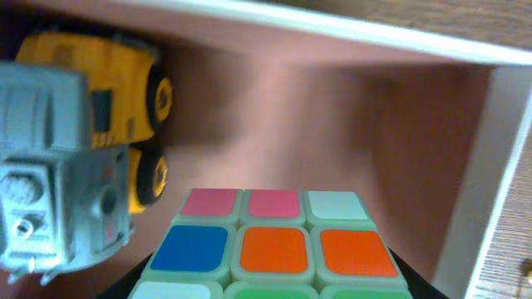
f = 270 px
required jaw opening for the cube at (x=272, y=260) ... 1.9 cm
